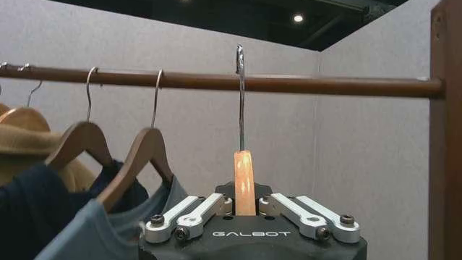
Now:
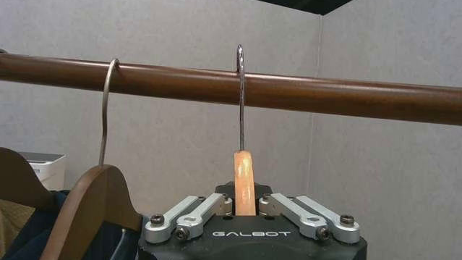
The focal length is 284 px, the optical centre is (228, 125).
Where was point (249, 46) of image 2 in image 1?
hidden
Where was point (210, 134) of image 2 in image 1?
[220, 159]
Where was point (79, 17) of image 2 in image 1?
[107, 57]
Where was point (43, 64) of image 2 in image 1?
[123, 71]
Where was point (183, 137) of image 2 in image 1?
[195, 162]
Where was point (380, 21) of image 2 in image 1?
[368, 55]
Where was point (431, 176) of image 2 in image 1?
[420, 189]
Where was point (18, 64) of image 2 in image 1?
[110, 72]
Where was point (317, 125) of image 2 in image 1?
[320, 150]
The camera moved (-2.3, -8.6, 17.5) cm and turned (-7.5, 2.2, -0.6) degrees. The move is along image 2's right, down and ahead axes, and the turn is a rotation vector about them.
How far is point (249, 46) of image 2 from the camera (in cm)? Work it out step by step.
In image 1: hidden, so can't triangulate
Depth by eye ≈ 197.6 cm
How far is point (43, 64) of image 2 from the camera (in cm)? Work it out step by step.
In image 1: (123, 71)
Lens distortion: small
With the camera's turn undone = (123, 71) rotated by (7.5, -2.2, 0.6) degrees = (107, 29)
Parallax in x = 107 - 43 = 64 px
Pixels from centre = 107 - 228 = -121 px
Depth = (focal length * move right - pixels from centre * move ahead) / parallax = (284 * (-2.3) - (-121) * 17.5) / 64 = (-653.2 - (-2117.5)) / 64 = 1464.3 / 64 = 22.9 cm
